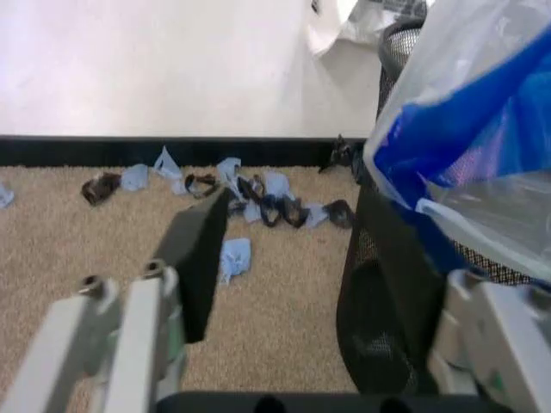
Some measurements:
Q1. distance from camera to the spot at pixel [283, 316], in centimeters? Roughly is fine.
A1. 37 cm

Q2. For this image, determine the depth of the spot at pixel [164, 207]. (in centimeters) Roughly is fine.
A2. 46 cm

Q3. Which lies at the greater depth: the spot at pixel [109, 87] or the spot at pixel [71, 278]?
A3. the spot at pixel [109, 87]

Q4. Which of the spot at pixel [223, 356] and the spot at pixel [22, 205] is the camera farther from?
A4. the spot at pixel [22, 205]

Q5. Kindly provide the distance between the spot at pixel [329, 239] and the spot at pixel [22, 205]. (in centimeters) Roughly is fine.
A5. 51 cm

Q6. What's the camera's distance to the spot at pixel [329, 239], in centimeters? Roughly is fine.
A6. 46 cm

